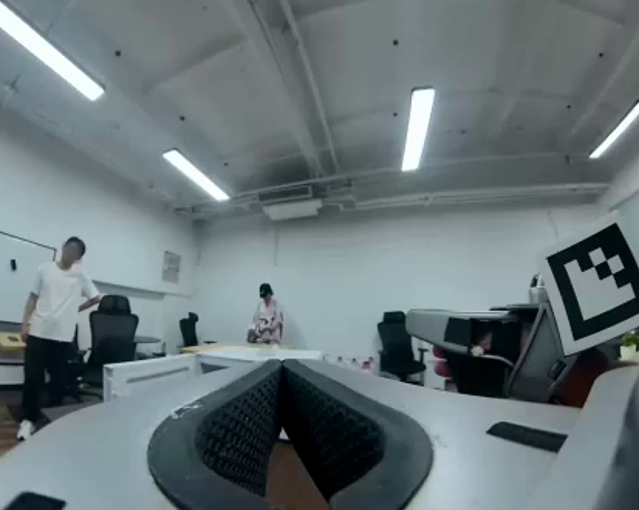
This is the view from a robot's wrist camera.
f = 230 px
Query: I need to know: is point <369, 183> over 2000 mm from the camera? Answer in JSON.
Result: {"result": true}
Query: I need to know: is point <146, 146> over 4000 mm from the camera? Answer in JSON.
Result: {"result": false}
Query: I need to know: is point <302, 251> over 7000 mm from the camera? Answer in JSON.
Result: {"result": false}
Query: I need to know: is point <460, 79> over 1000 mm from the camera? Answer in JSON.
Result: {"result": true}
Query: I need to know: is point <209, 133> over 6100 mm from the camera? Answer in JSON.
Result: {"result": false}
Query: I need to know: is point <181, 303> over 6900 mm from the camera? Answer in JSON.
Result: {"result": false}
